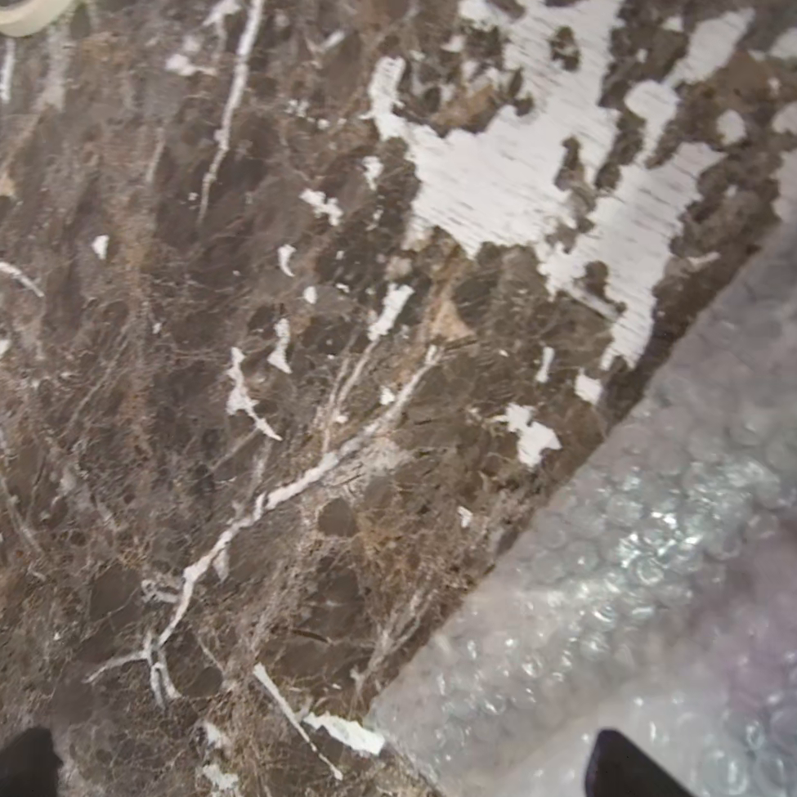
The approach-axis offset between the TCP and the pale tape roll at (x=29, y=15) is 269 mm.
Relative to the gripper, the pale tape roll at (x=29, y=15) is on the left.
